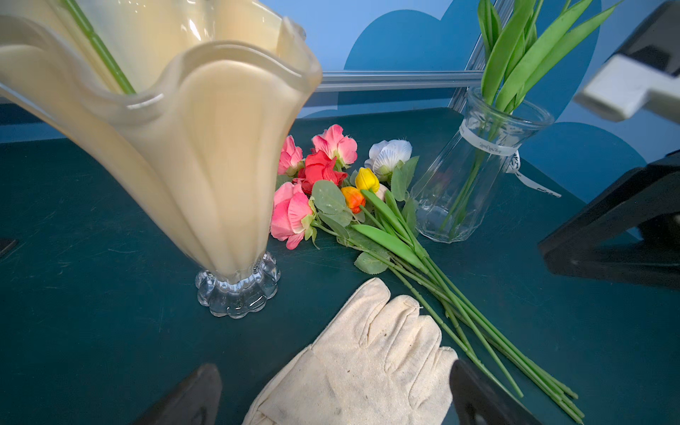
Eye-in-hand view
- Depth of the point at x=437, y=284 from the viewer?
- 0.298 m
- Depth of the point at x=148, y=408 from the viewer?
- 0.195 m
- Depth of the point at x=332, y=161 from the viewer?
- 0.337 m
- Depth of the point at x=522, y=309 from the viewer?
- 0.312 m
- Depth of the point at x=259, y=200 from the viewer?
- 0.151 m
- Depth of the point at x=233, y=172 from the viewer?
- 0.125 m
